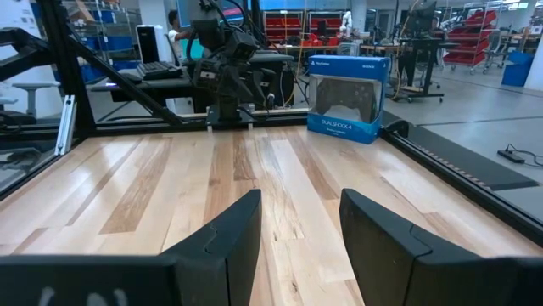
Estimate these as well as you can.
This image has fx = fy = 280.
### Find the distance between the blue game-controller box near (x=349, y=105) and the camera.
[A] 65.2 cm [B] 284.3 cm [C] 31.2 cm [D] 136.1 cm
[A]

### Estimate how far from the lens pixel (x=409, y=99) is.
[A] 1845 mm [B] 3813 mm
[B]

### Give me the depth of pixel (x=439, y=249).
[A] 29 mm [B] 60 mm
[B]

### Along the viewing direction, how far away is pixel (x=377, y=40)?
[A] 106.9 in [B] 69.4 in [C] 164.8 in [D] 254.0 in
[C]

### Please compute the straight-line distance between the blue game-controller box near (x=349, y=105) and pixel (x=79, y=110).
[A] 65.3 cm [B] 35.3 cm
[A]

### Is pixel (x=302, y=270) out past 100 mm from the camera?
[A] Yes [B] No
[A]

